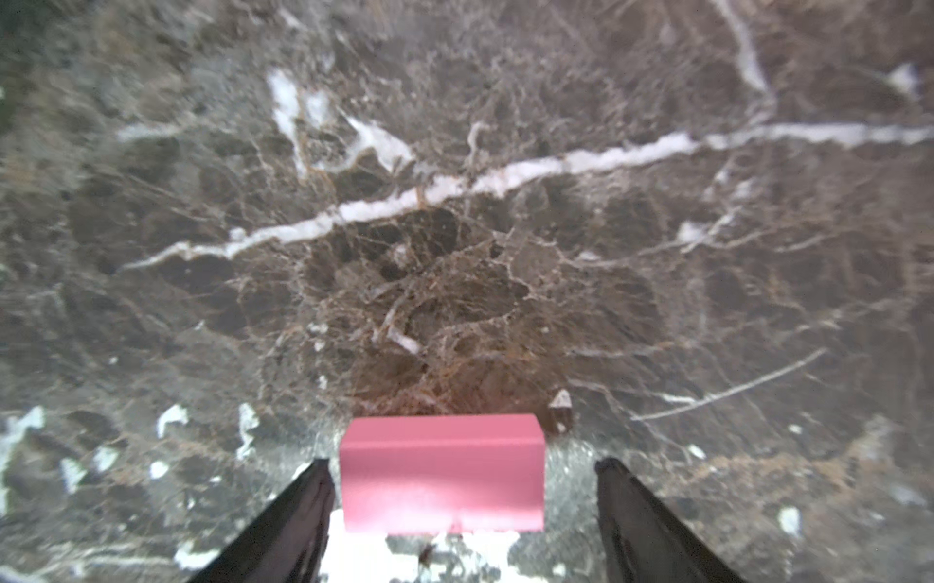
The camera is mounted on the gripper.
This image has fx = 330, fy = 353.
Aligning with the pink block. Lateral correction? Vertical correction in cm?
0.9 to the left; 0.1 up
